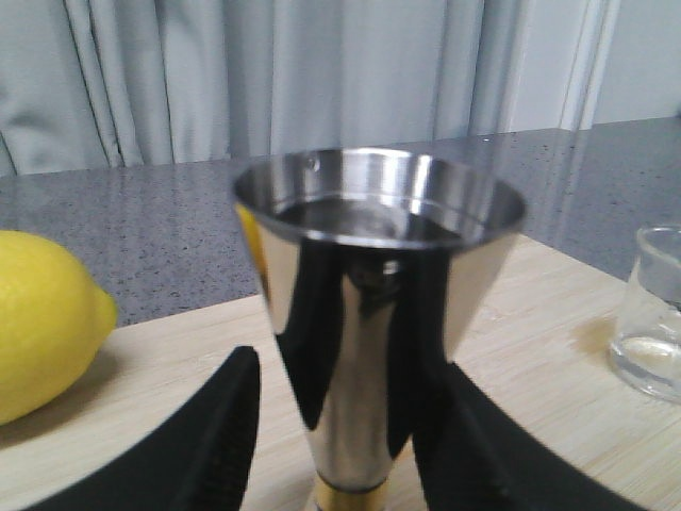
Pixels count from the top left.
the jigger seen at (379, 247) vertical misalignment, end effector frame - 4.8 cm up
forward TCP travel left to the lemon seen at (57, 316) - 5.5 cm
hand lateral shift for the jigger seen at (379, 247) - 0.5 cm to the right
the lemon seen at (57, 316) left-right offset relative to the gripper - 9.1 cm to the left
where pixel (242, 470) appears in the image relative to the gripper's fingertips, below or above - below
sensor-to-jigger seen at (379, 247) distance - 6.4 cm
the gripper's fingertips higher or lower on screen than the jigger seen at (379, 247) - lower
